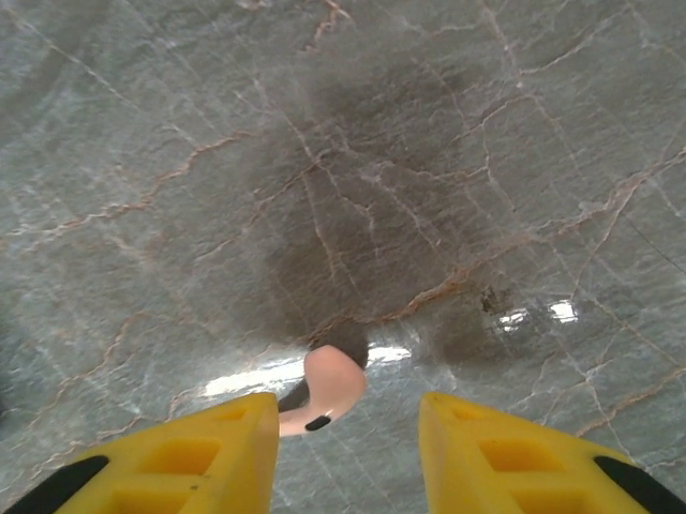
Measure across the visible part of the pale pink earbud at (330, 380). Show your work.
Physical span ≈ 2.0 cm
Edges: (309, 431), (343, 353)
Span in pixels = √((343 - 309)² + (431 - 353)²) = 85 px
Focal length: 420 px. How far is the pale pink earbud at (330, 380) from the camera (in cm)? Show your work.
Depth = focal length × physical span / span in pixels = 420 × 2.0 / 85 = 9.9 cm
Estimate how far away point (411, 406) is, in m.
0.110
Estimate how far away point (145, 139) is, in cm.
9.7
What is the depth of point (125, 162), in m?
0.099
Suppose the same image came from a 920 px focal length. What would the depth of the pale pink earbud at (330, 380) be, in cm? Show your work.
Depth = focal length × physical span / span in pixels = 920 × 2.0 / 85 = 21.6 cm
